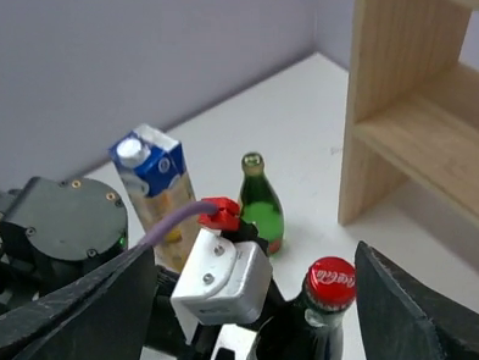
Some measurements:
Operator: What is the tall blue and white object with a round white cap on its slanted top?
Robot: Carton
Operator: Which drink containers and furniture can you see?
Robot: Two bottles, a carton, wooden shelving
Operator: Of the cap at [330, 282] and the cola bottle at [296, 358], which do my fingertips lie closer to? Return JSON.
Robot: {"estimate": "cap"}
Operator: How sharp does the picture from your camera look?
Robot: The picture is a little soft and grainy, but the main objects are still recognisable.
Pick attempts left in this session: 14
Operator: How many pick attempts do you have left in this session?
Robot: 14 pick attempts
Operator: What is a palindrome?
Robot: A palindrome is a word or phrase that reads the same forwards and backwards, such as 'level'.
